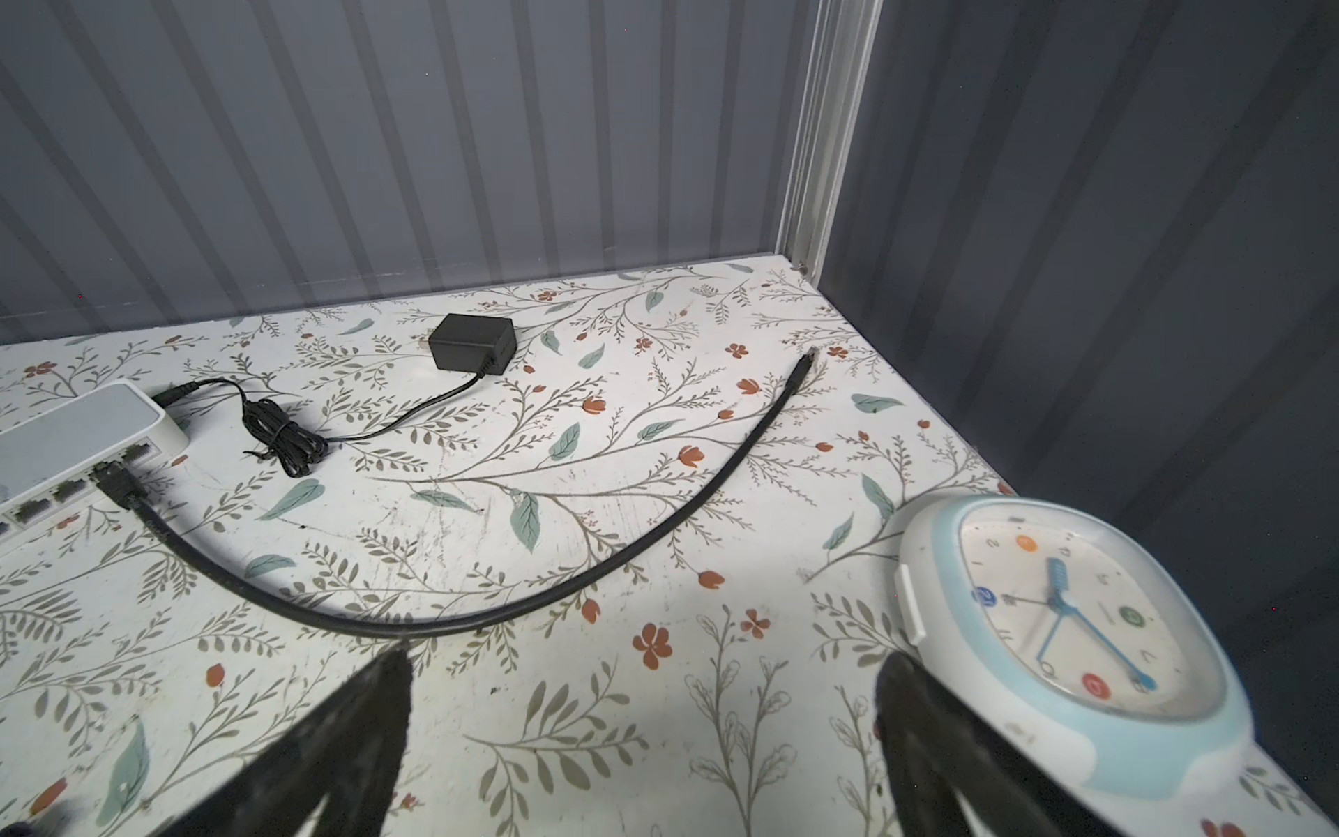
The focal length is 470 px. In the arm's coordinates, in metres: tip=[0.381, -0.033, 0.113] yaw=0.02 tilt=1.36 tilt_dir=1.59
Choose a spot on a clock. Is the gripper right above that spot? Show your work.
Clock: at (1057, 629)
Going straight down, the gripper lands at: (639, 820)
Error right in the picture: about 0.151 m
Error up in the picture: about 0.041 m
Picture right, in the arm's axes = (cos(yaw), sin(yaw)) = (cos(0.02), sin(0.02)) = (1.000, 0.020)
Picture up, in the arm's axes = (-sin(yaw), cos(yaw)) = (-0.020, 1.000)
Move = error right * picture right + error up * picture up = 0.151 * (1.000, 0.020) + 0.041 * (-0.020, 1.000) = (0.150, 0.044) m
Goal = tip + move = (0.381, -0.033) + (0.150, 0.044) = (0.531, 0.011) m
Length of the move = sqrt(0.150^2 + 0.044^2) = 0.156 m
Lined up (within 0.02 m)? 0.156 >= 0.02, so no
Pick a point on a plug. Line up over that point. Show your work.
Plug: at (471, 344)
Going straight down, the gripper lands at: (639, 820)
Error right in the picture: about -0.113 m
Error up in the picture: about 0.236 m
Picture right, in the arm's axes = (cos(yaw), sin(yaw)) = (cos(0.02), sin(0.02)) = (1.000, 0.020)
Picture up, in the arm's axes = (-sin(yaw), cos(yaw)) = (-0.020, 1.000)
Move = error right * picture right + error up * picture up = -0.113 * (1.000, 0.020) + 0.236 * (-0.020, 1.000) = (-0.118, 0.234) m
Goal = tip + move = (0.381, -0.033) + (-0.118, 0.234) = (0.263, 0.201) m
Length of the move = sqrt((-0.118)^2 + 0.234^2) = 0.262 m
Lined up already (within 0.02 m)? 0.262 >= 0.02, so no
